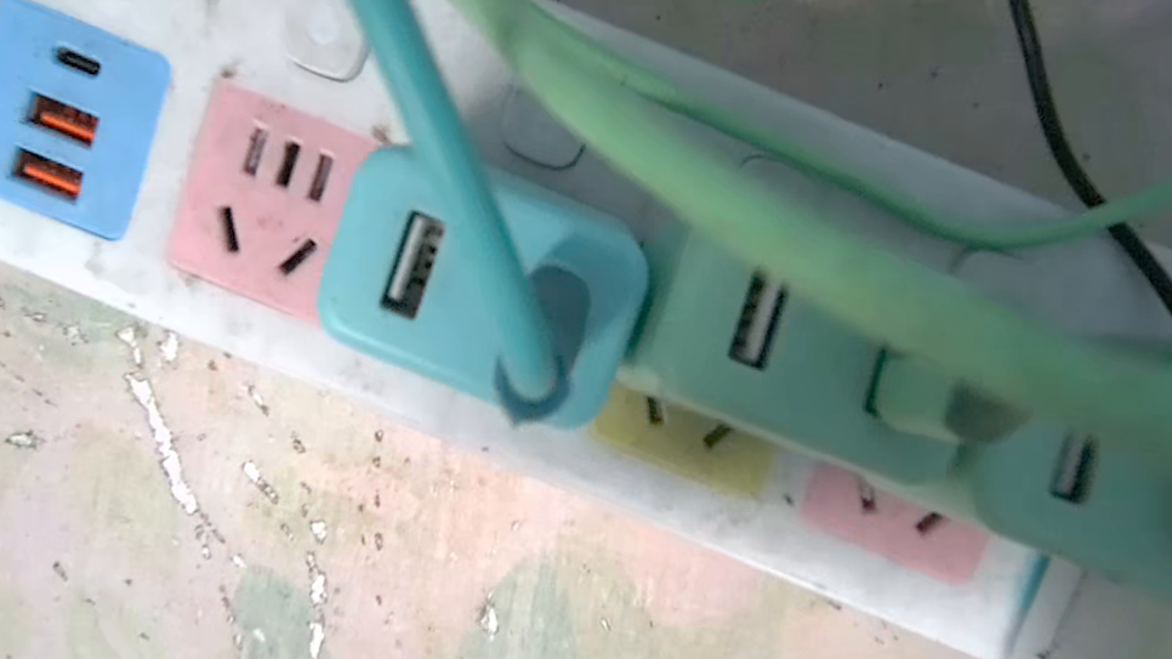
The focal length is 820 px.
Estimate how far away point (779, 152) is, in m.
0.14
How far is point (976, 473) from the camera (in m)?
0.10
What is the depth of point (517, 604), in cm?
18.8
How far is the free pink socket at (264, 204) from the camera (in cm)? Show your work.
Actual span ~ 3.4 cm
Opposite edges: (235, 293), (296, 110)
Apparent span = sqrt((296 - 235)**2 + (293 - 110)**2) = 193 px
Depth = focal length * actual span / apparent span = 820 * 3.4 / 193 = 14.4 cm
